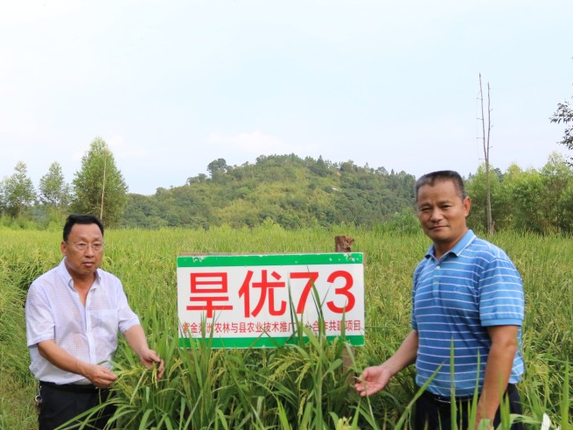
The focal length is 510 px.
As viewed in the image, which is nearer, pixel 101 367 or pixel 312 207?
pixel 101 367

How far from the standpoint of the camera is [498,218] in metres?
42.4

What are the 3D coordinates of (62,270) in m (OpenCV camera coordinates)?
(-1.06, 0.26, 2.31)

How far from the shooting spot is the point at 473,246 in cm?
197

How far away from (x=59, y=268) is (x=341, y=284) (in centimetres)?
135

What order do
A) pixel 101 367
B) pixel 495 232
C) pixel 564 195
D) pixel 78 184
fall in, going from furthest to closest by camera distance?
pixel 78 184
pixel 564 195
pixel 495 232
pixel 101 367

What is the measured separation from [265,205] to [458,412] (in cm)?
3700

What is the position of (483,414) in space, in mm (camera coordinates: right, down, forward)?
(638, 654, 1733)

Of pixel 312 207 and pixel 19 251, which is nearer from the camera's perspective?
pixel 19 251

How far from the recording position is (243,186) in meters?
50.5

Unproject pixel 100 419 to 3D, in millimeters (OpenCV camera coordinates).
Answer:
(-894, 985, 2342)

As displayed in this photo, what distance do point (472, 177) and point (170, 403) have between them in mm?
54231

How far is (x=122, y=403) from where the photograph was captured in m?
2.26

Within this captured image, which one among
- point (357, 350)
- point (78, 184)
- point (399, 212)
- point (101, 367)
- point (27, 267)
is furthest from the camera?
point (78, 184)

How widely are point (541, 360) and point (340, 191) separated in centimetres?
4319

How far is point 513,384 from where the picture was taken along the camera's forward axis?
78.6 inches

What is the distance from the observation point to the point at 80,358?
7.40 feet

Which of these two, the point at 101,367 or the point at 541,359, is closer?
the point at 101,367

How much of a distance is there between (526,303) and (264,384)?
254 cm

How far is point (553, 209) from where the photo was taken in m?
30.9

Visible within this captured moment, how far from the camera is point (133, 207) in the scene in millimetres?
45646

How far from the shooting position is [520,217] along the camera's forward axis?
34539 millimetres

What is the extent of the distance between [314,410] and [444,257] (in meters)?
0.80
